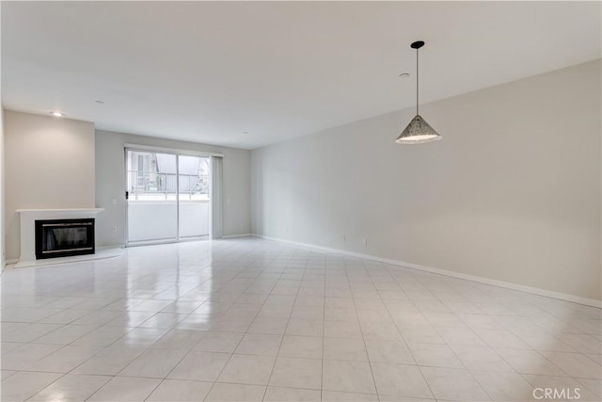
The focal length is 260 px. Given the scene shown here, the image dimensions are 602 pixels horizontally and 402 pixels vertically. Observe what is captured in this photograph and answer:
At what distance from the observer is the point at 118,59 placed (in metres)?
3.00

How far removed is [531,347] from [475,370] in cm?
71

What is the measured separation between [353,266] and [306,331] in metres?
2.53

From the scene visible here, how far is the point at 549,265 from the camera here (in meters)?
3.29

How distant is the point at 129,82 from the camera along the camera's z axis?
359 centimetres

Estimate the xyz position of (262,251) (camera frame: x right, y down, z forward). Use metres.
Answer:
(-0.89, 1.19, 6.10)

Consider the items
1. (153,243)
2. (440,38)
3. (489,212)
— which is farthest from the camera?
(153,243)

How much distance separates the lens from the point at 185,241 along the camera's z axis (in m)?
7.61

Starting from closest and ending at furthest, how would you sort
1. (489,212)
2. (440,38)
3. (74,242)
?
(440,38) → (489,212) → (74,242)

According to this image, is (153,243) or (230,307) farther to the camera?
(153,243)

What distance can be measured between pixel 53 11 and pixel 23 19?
37 centimetres

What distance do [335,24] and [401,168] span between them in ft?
9.88

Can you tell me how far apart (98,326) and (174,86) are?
309 centimetres

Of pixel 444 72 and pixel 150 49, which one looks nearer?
pixel 150 49

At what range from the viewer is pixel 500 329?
2488mm

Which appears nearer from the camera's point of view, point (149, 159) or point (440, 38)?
point (440, 38)

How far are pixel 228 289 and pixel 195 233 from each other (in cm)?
559

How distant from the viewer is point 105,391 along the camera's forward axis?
1.67 m

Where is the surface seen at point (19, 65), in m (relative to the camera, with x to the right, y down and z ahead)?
(-3.38, -1.63, 3.13)

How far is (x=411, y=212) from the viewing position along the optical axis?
182 inches

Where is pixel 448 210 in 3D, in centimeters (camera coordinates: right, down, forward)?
(237, 15, 419)

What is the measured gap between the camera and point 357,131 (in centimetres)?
547

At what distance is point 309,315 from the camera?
2.78m
